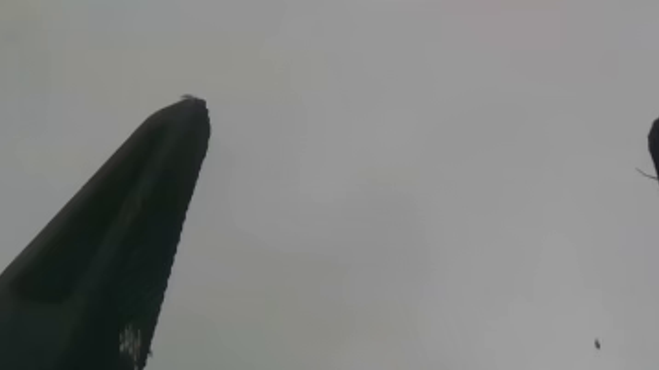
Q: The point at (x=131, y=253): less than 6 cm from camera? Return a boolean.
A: False
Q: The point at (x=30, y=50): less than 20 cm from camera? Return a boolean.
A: False
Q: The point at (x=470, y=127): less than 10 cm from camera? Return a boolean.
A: False
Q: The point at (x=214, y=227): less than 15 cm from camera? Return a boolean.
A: False
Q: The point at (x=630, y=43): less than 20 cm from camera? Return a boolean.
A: False
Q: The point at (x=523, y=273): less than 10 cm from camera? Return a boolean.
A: False
